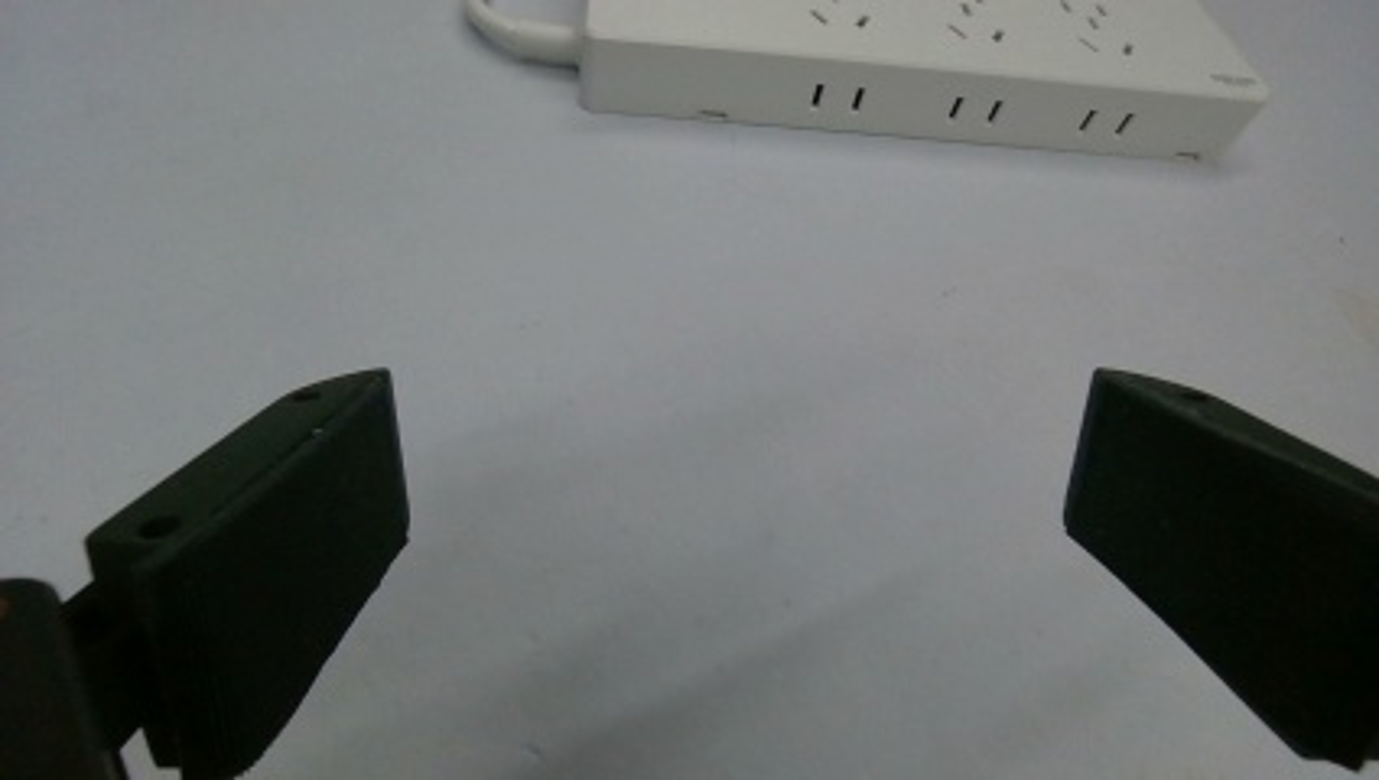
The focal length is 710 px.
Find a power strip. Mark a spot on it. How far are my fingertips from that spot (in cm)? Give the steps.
Where the fingertips would meet: at (752, 403), depth: about 11.2 cm
Power strip: at (928, 76), depth: about 20.8 cm
Forward = object depth - fingertip depth = 20.8 - 11.2 = 9.6 cm
Right of the fingertips: about 6.1 cm
Down from the fingertips: about -9.5 cm
Distance = sqrt(forward^2 + right^2 + down^2) = sqrt(9.6^2 + 6.1^2 + (-9.5)^2) = 14.8 cm
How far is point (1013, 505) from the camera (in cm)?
15.6
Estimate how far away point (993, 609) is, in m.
0.143
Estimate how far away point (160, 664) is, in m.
0.057
